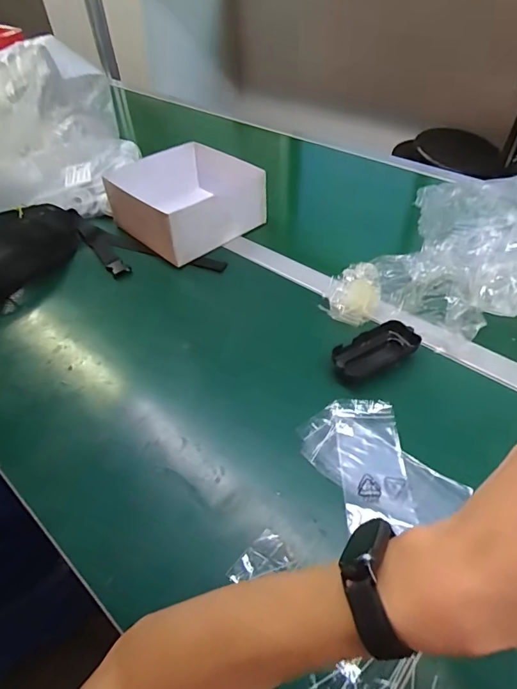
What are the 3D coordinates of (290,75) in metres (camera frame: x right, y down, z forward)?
(0.150, -1.252, 1.986)

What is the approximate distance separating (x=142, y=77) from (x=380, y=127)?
1.148m

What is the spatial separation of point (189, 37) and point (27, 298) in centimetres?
146.9

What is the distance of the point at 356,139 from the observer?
6.961 feet

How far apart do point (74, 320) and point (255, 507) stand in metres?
0.407

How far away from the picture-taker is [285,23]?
186.1 cm

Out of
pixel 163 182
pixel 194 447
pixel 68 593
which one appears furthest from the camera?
pixel 68 593

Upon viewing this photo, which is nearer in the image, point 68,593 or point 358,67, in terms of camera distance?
point 68,593

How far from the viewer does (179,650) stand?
0.788 feet

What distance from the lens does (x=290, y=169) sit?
213.5cm

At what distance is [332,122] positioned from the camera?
6.877 feet

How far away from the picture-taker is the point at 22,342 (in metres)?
0.619

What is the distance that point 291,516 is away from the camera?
405mm

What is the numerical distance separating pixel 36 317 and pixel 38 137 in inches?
19.71

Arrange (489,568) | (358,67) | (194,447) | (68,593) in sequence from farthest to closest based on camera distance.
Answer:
(358,67) → (68,593) → (194,447) → (489,568)

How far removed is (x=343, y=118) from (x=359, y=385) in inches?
77.69

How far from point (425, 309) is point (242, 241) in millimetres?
339

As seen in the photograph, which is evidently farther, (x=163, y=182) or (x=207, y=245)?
(x=163, y=182)

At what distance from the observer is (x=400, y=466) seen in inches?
17.08

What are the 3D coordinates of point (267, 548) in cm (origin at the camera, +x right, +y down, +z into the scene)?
(0.8, 18.4, 38.6)

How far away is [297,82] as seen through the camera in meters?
2.008

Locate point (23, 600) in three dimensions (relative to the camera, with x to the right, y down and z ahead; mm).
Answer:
(-492, 536, 895)
